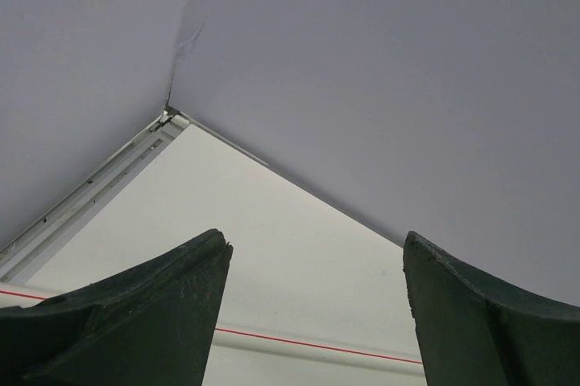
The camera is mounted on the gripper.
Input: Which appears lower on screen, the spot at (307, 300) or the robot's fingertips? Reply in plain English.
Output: In the picture, the spot at (307, 300) appears lower than the robot's fingertips.
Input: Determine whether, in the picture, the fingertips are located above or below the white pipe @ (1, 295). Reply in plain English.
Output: The fingertips appear above the white pipe @ (1, 295) in the picture.
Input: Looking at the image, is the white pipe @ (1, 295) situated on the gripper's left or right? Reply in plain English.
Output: Relative to the gripper, the white pipe @ (1, 295) is on the left.
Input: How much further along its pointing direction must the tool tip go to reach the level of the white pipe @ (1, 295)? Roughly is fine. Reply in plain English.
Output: The remaining forward travel before the fingers are even with the white pipe @ (1, 295) is 7 cm.
